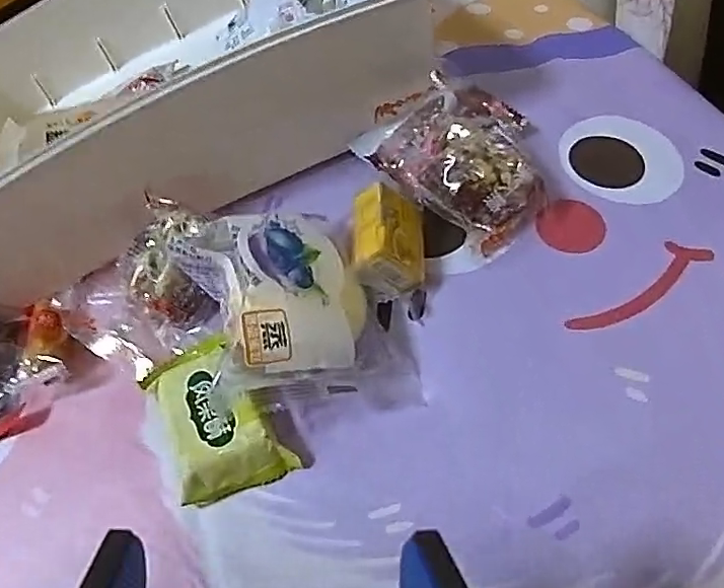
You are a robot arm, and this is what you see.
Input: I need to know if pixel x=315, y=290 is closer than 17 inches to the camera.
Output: Yes.
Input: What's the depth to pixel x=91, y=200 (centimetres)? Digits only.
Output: 28.0
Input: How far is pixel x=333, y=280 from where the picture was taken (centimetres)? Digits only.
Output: 23.9
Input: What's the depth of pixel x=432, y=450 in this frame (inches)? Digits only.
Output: 8.8
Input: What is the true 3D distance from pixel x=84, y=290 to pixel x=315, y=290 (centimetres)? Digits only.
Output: 15.5
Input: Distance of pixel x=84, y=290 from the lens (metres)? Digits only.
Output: 0.313
